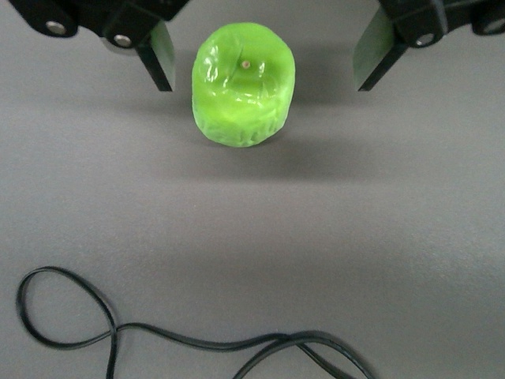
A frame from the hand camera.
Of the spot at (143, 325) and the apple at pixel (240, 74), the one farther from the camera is the spot at (143, 325).
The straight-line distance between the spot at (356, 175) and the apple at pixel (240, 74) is 124 millimetres.
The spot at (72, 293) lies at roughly 217 millimetres from the camera.
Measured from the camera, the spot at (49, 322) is 215 millimetres away.
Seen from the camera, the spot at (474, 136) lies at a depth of 251 millimetres.
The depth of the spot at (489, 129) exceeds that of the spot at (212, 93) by 78 millimetres.
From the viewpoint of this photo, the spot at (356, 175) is 240 millimetres away.
